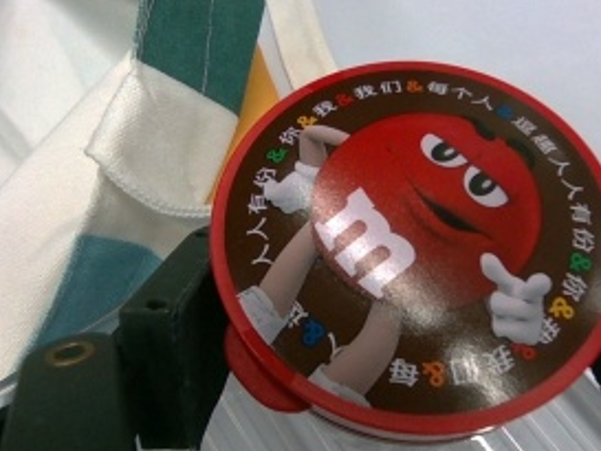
- Find a round red candy tub. Give the pixel, then the depth in m. Not visible? Then just say "none".
= (x=421, y=245), 0.077 metres
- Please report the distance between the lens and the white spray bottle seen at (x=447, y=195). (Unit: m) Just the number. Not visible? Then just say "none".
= none
